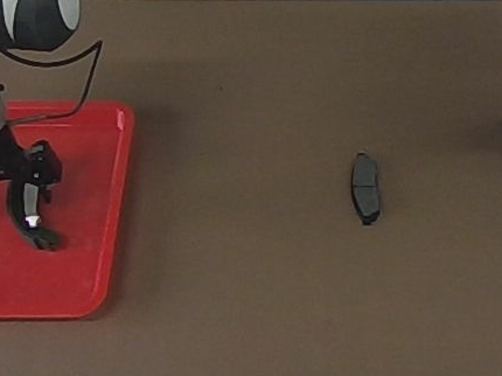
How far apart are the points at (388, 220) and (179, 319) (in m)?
0.31
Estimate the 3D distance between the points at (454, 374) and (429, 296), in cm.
10.3
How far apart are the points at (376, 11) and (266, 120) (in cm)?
29.8
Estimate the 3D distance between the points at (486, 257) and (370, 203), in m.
0.17
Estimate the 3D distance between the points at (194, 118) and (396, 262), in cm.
37.6
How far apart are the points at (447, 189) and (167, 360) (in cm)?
44.7
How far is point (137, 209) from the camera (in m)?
1.00
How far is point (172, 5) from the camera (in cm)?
123.0
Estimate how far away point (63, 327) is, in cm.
89.6
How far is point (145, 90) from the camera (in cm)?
112.0
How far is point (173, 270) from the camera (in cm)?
94.7
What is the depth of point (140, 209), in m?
1.00
